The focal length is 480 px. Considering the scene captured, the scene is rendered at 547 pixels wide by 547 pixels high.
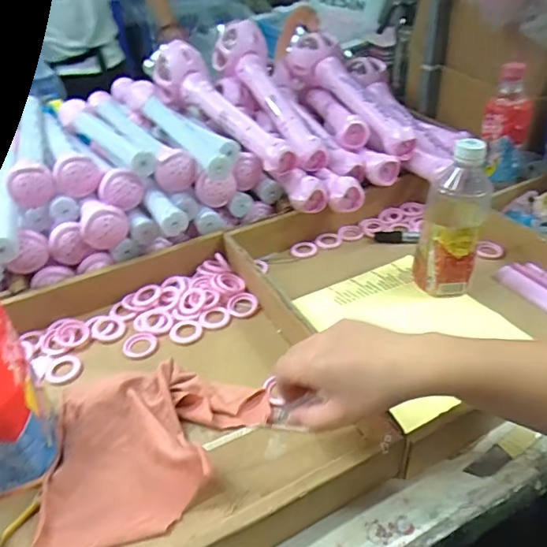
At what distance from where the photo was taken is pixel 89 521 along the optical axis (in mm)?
397

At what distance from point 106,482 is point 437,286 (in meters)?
0.417

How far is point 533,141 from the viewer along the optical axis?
2.510 feet

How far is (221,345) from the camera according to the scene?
548 millimetres

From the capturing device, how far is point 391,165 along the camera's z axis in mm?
723

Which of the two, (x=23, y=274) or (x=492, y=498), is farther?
(x=23, y=274)

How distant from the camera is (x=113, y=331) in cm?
57.7

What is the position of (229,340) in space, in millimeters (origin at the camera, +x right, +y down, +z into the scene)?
(-50, 77, 551)

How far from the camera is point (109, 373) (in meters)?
0.517

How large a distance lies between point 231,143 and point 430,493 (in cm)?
46.2

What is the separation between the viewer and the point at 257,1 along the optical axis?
183.5 centimetres

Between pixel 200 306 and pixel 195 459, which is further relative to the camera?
pixel 200 306

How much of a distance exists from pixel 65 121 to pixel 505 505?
77.9 centimetres

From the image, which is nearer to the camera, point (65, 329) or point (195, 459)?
point (195, 459)

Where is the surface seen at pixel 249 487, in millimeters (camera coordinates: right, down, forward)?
(-21, 183, 413)

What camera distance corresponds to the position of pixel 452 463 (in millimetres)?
430

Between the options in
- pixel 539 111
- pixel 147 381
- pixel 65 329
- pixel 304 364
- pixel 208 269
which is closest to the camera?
pixel 304 364

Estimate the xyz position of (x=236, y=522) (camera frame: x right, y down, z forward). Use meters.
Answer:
(-0.026, 0.175, 0.340)

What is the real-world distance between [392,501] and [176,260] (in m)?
0.390

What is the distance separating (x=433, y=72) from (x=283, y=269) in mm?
558

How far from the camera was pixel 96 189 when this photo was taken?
617 mm

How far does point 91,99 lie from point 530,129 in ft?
2.795

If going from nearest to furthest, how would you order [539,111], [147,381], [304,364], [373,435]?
[304,364] → [373,435] → [147,381] → [539,111]
